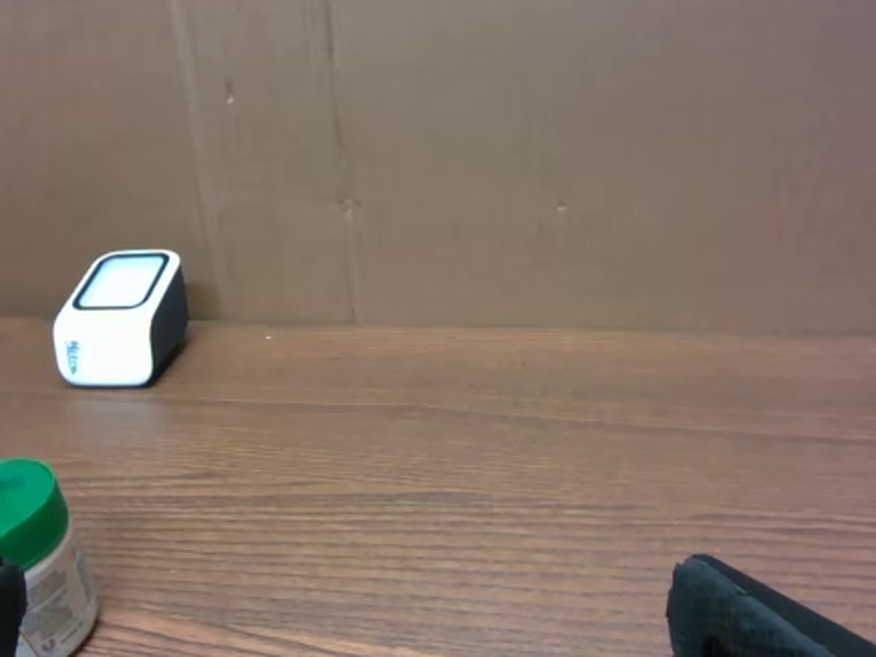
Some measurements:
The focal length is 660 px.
**Question:** If this photo were cropped to just its left half, would most of the white barcode scanner survive the crop?
**Answer:** yes

**Question:** If this image were projected onto a see-through screen, is the white barcode scanner on the left or right for viewers behind the screen?
**Answer:** right

